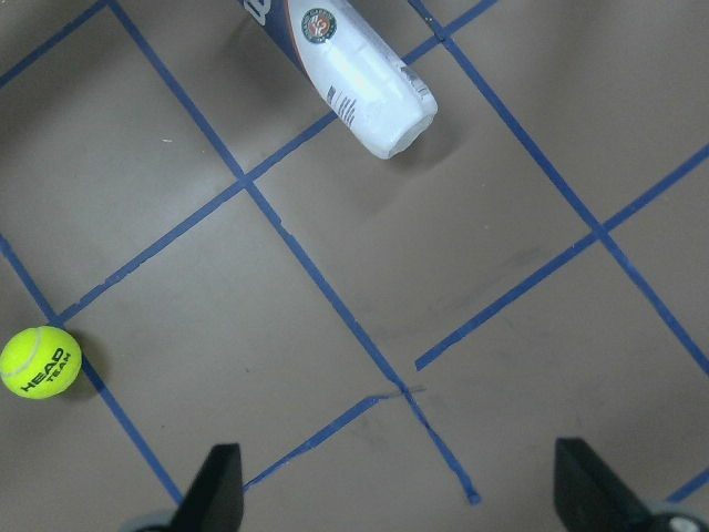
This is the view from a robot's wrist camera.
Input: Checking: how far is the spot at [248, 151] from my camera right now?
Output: ~19.9 inches
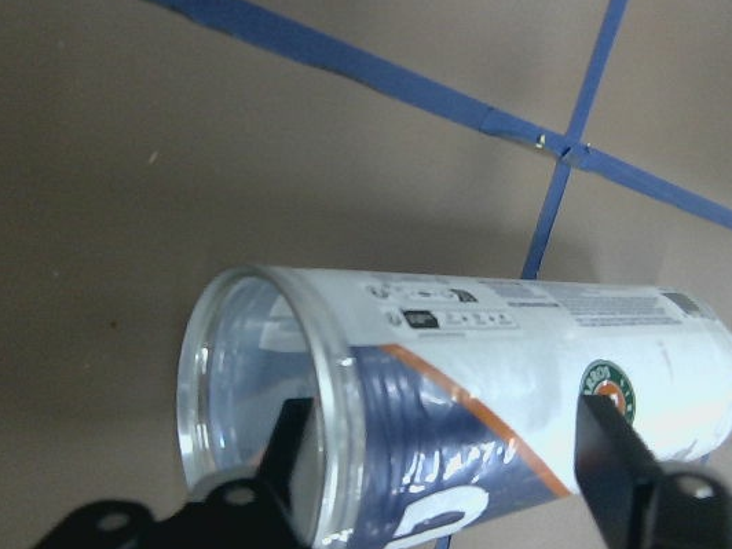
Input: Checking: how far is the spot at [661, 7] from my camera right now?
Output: ~10.6 inches
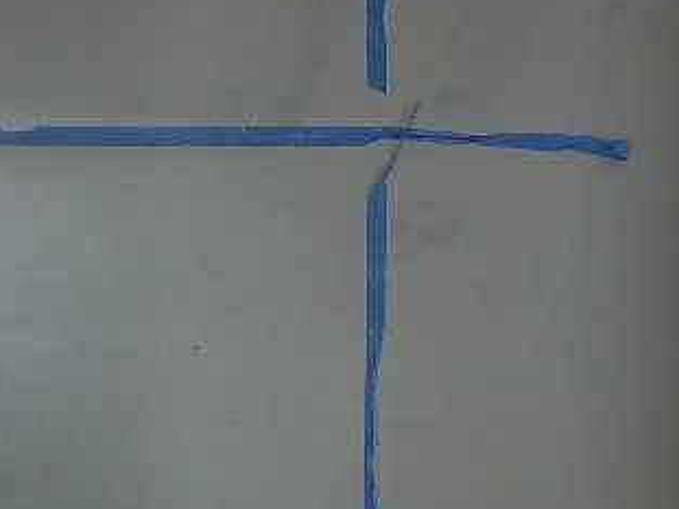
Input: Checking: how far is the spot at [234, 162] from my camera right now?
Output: ~20.6 inches
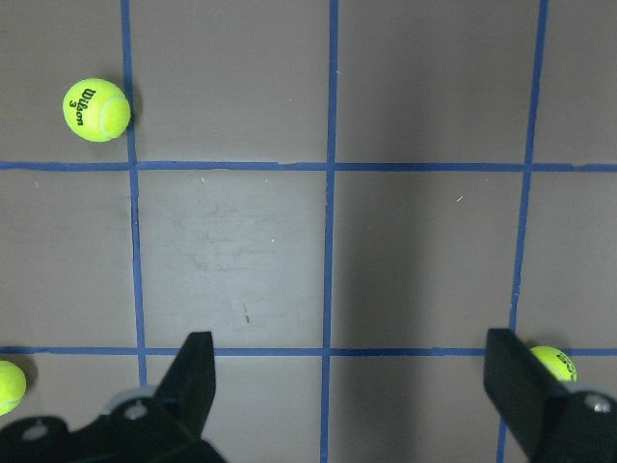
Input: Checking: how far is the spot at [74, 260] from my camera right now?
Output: ~22.2 inches
